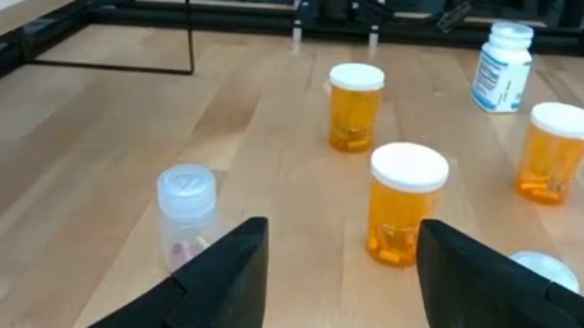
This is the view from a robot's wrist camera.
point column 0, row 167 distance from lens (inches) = 15.4
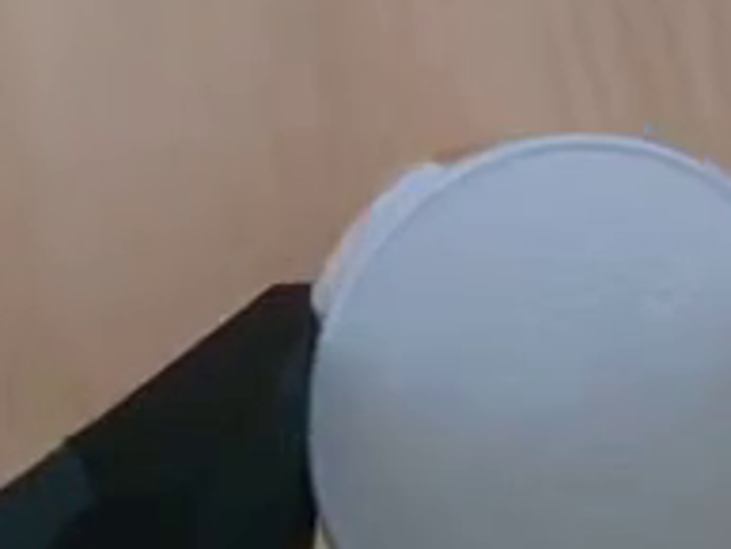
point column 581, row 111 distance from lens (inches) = 6.9
